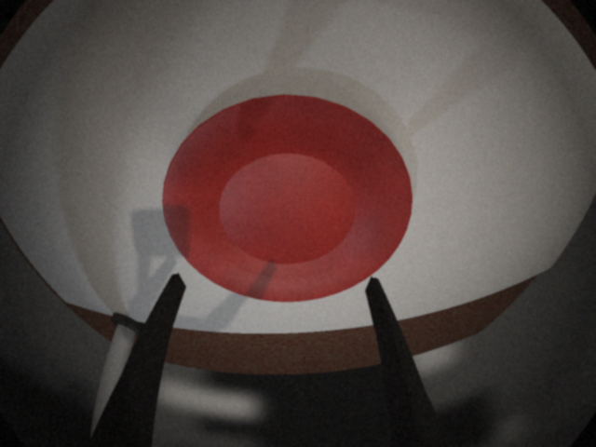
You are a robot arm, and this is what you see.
Could you estimate how far the plate at (287, 198) is from the camera? Roughly is fine.

~18 centimetres

Camera-to-surface at (439, 136) range? Roughly is fine.

~15 centimetres

Distance from the surface at (174, 46) to the surface at (272, 205)? Roughly is fine.

~15 centimetres

How far are the plate at (287, 198) and the surface at (129, 106) from each other? Roughly is fine.

~16 centimetres

